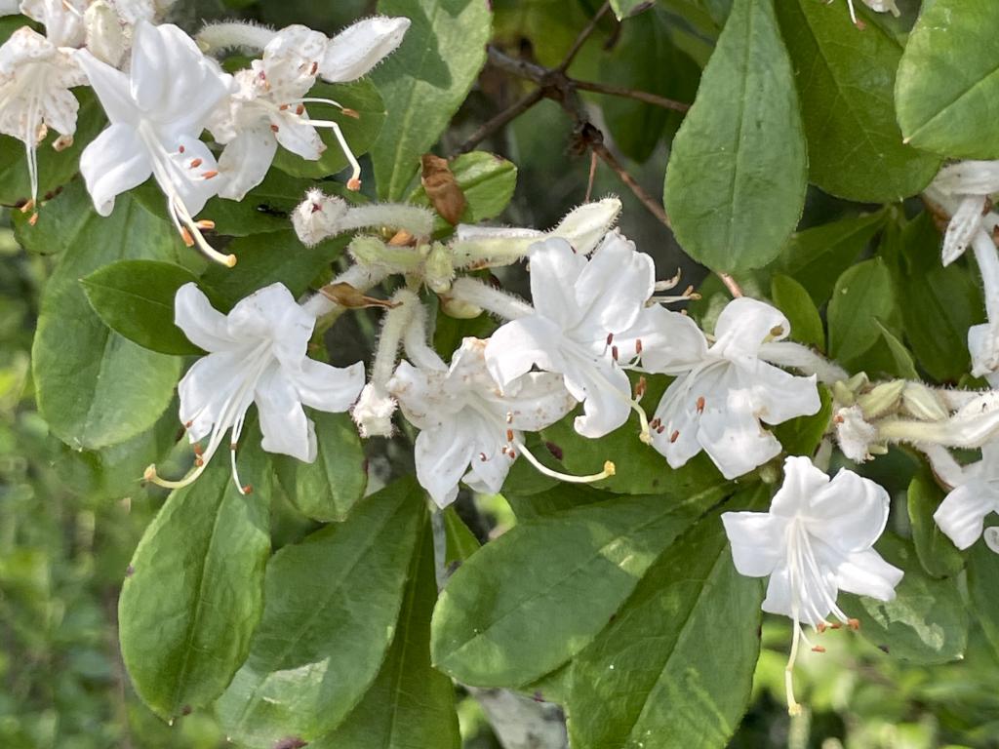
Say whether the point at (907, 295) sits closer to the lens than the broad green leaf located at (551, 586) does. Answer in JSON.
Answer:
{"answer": false}
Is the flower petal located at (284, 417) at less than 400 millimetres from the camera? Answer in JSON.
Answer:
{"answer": true}
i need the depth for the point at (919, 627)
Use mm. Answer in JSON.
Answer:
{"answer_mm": 304}
